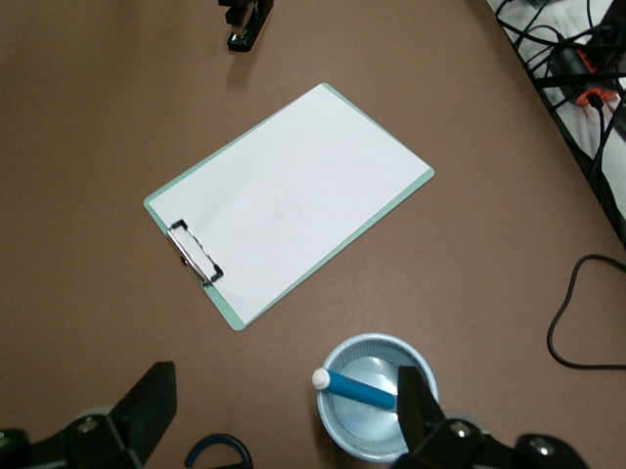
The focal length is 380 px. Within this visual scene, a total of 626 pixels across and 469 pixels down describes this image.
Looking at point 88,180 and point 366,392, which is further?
point 88,180

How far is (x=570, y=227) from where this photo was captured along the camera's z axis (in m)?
0.432

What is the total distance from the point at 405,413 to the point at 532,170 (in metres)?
0.434

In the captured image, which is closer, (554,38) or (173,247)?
(173,247)

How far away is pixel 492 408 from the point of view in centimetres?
35.5

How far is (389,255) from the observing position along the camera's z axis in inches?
16.99

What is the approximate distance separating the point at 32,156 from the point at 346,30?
1.674 feet

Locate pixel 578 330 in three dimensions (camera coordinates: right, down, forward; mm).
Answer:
(267, 96, 380)

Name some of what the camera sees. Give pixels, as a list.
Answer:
- cup (363,441)

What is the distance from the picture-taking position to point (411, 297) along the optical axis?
408mm

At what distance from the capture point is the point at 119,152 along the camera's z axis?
52.8cm

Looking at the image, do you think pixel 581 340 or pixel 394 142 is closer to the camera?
pixel 581 340

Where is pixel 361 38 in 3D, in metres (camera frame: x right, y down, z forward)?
(0.073, -0.314, 0.596)

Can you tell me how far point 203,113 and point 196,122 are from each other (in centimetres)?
1.9

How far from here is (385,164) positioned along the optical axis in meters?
0.485

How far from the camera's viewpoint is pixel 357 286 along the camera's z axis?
0.418 m

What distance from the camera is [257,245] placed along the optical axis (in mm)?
446

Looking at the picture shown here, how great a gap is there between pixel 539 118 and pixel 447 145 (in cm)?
13.4
